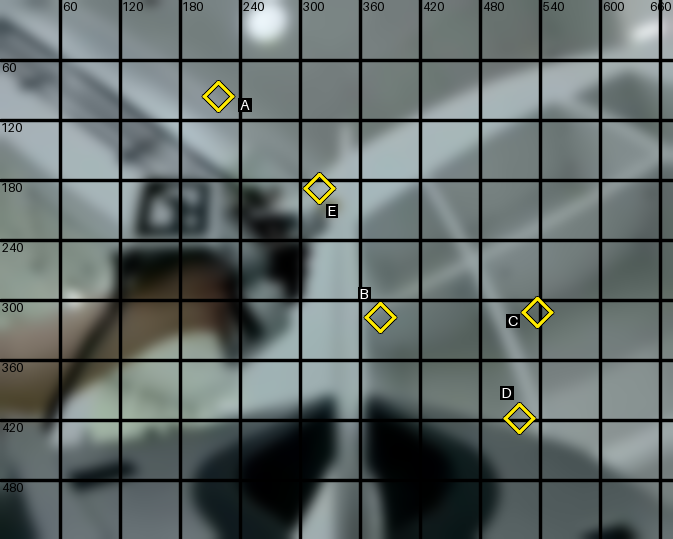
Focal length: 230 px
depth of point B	0.420 m
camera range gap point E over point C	1.772 m
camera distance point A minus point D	2.586 m
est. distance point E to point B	1.956 m
